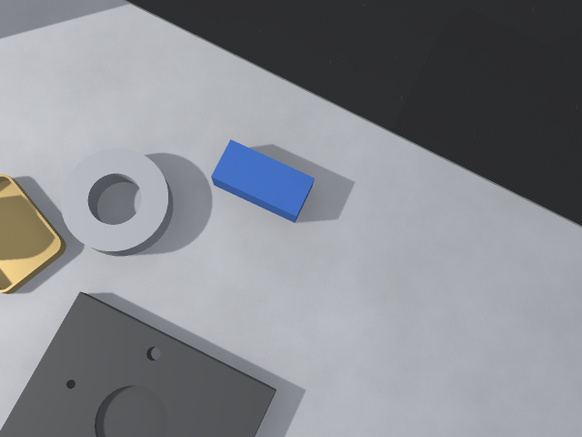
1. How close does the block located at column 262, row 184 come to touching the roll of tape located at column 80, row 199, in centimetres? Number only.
2.7
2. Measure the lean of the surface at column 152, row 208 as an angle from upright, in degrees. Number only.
90
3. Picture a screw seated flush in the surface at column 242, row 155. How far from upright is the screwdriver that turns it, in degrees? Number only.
0
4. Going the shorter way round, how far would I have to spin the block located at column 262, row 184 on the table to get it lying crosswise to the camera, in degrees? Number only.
25
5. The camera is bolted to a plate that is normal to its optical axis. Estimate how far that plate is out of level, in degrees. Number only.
13
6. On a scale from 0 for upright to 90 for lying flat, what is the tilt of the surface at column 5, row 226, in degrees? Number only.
90
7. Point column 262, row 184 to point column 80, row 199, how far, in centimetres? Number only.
11.0
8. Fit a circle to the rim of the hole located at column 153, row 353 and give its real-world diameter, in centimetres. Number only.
0.8
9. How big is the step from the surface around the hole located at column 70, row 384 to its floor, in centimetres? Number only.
0.5
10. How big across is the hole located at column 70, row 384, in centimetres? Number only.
0.5
